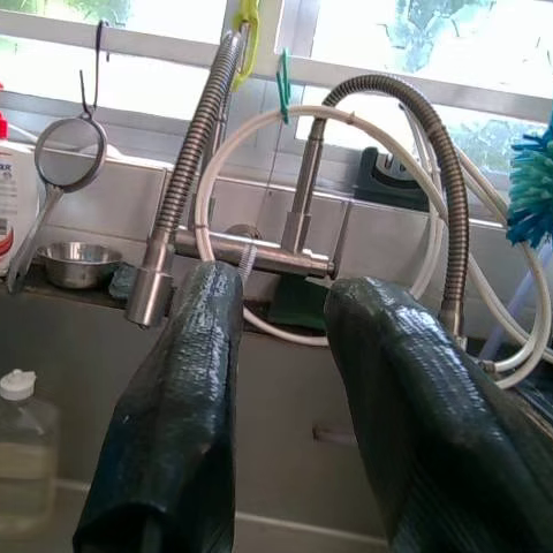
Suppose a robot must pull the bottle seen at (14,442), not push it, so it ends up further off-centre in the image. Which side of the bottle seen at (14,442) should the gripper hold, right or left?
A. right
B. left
B
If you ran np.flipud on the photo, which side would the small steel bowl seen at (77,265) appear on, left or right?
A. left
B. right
A
